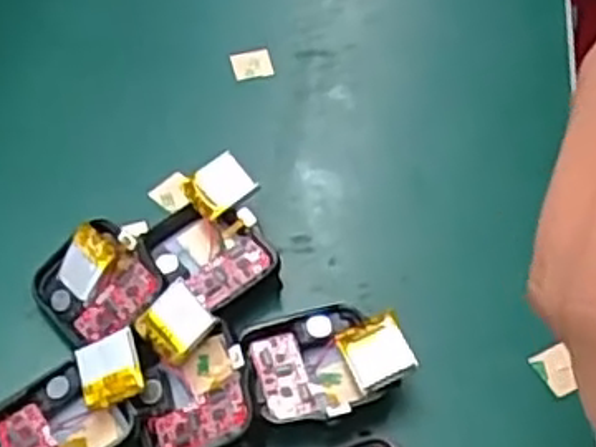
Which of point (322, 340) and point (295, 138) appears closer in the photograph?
point (322, 340)

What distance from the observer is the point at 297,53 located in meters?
0.392

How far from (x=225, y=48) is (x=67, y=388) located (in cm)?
16.8

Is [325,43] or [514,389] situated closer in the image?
[514,389]

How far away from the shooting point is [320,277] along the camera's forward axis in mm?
324

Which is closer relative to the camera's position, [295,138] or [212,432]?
[212,432]

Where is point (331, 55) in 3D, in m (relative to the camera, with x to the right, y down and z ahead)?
(0.014, -0.069, 0.392)

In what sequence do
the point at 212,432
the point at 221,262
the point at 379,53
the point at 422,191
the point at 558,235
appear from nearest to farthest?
the point at 558,235
the point at 212,432
the point at 221,262
the point at 422,191
the point at 379,53

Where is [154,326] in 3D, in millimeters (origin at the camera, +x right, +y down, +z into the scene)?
(-44, 32, 290)

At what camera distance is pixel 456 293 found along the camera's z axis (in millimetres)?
323

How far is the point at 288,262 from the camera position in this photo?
0.328m

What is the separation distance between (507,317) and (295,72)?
0.135 meters

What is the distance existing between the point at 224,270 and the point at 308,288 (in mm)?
29

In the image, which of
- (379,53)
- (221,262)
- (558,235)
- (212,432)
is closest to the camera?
(558,235)

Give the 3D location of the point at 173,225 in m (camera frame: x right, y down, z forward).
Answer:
(-0.043, 0.001, 0.326)

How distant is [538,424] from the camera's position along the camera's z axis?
29.5 cm

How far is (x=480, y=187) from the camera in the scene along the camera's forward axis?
35.3cm

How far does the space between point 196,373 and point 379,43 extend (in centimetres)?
17.2

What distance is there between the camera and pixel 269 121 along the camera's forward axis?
1.216 ft

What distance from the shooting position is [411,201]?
1.144ft

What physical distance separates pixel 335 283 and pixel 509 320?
57 mm

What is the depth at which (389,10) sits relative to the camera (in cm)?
41.0

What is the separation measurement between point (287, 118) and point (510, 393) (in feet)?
0.452
